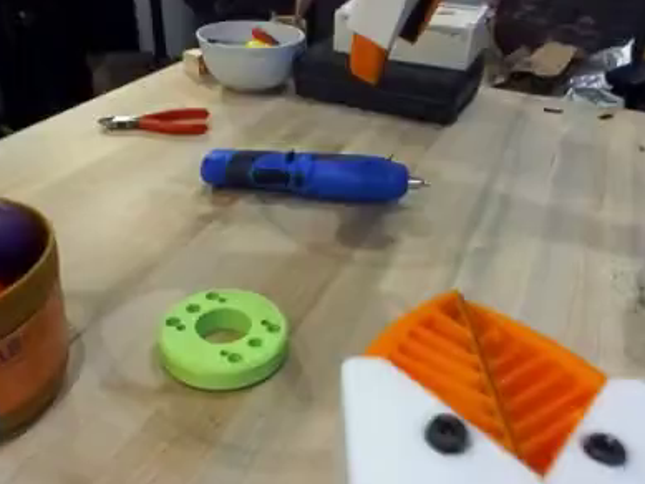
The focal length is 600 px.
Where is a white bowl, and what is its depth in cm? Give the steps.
Pixel: (249, 52)
Endpoints: (201, 55), (294, 55)
Size in the image = 294 - 201 = 93 px
Physical size: about 12.7 cm
Depth = focal length * physical size / size in the image = 600 * 12.7 / 93 = 81.9 cm
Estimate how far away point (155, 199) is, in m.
0.595
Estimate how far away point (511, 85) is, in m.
1.460
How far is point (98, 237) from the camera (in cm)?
53.3
